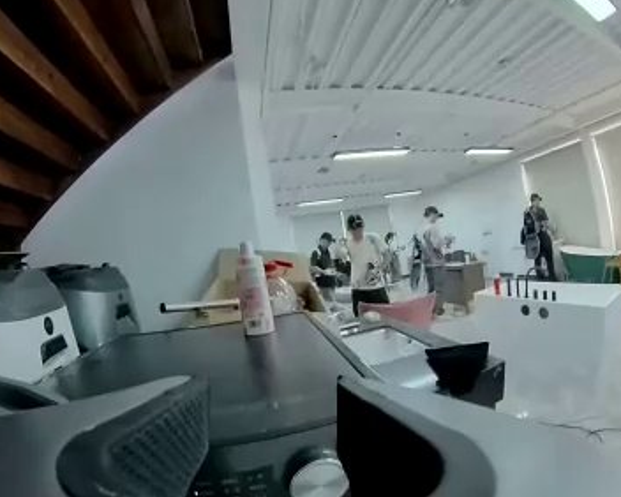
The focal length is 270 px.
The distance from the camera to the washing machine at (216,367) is 42.0 cm.
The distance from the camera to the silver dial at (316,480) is 21.9 cm.
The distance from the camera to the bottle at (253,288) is 58.8 cm.
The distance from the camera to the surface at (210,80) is 162.1 cm.
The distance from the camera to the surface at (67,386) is 31.4 cm.
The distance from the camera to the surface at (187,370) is 40.4 cm.
